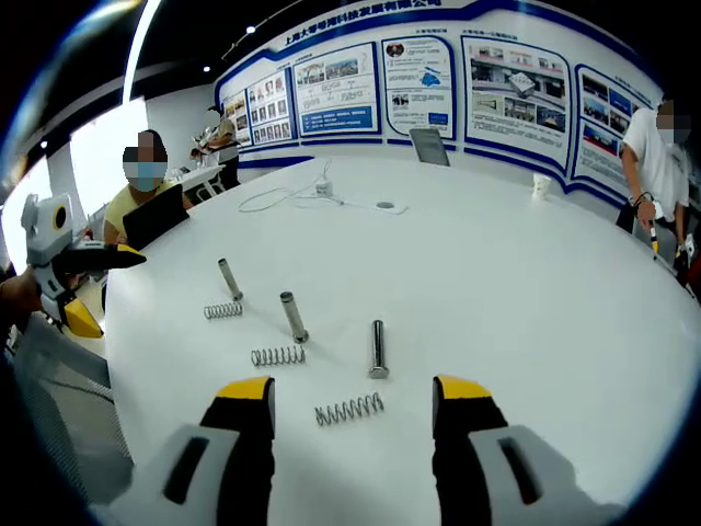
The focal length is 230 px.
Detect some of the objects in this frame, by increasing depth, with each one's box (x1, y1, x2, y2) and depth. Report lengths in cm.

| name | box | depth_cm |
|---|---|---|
| metal spring | [314, 392, 384, 426] | 16.1 |
| metal pin | [369, 320, 389, 379] | 17.4 |
| metal spring | [251, 346, 306, 367] | 19.8 |
| metal pin | [280, 291, 309, 343] | 21.3 |
| metal pin | [218, 258, 243, 301] | 24.5 |
| metal spring | [204, 301, 243, 320] | 25.7 |
| white paper cup | [532, 173, 552, 199] | 53.4 |
| white power adapter | [315, 174, 333, 198] | 53.7 |
| gray mesh chair | [410, 128, 450, 167] | 117.6 |

